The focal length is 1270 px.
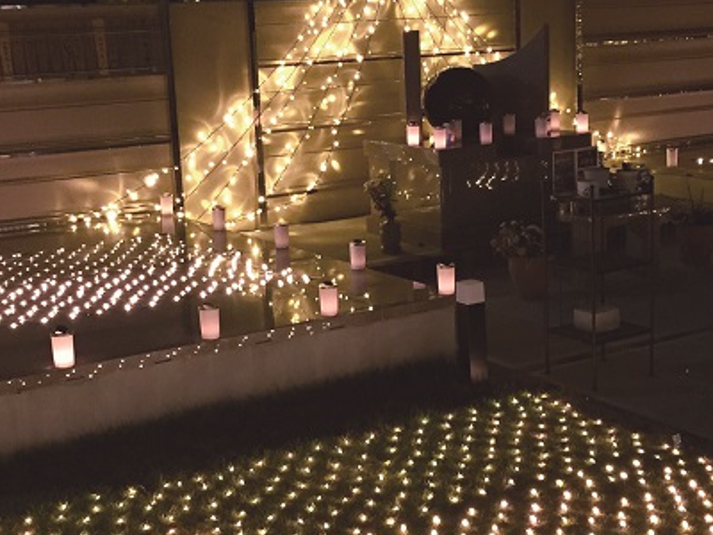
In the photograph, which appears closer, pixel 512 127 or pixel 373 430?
pixel 373 430

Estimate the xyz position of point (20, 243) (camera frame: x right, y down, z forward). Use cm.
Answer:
(-206, -15, 790)

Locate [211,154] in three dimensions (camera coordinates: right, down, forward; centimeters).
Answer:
(-101, -79, 891)

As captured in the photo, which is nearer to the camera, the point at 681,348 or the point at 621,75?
the point at 681,348

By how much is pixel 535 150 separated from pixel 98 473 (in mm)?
4580

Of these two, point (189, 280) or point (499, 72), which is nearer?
point (189, 280)

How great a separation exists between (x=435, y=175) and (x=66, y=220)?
2.43m

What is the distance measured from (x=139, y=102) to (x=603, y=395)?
446 cm

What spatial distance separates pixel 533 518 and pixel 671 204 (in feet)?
14.6

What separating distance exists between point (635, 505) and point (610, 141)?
6.61 meters

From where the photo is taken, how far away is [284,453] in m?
4.77

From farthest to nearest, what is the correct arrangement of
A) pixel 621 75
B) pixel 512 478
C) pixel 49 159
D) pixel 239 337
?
1. pixel 621 75
2. pixel 49 159
3. pixel 239 337
4. pixel 512 478

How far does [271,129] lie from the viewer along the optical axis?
909cm

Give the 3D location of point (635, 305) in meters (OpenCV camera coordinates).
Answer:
(1.51, 0.21, 6.81)

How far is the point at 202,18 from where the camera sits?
345 inches

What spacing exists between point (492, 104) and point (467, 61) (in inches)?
52.7

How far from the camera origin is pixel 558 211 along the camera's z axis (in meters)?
7.74

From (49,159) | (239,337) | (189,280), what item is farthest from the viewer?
(49,159)

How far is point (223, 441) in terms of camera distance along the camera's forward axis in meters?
4.88

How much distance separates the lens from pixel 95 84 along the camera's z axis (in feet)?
27.8

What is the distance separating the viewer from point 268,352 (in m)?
5.30

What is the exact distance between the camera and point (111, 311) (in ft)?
19.7

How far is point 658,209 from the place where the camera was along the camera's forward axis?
7.88 m
